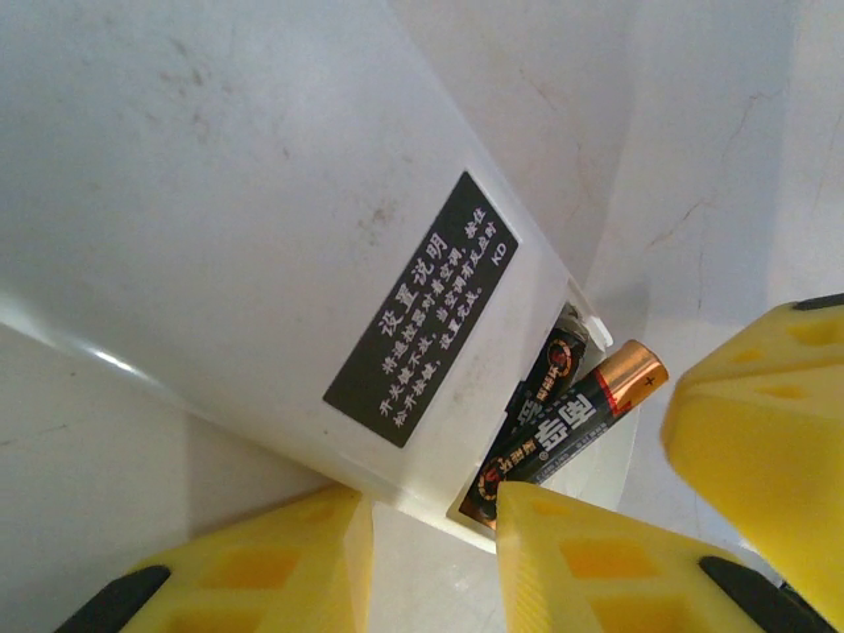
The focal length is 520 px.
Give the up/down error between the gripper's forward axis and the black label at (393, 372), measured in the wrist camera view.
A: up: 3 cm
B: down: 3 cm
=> A
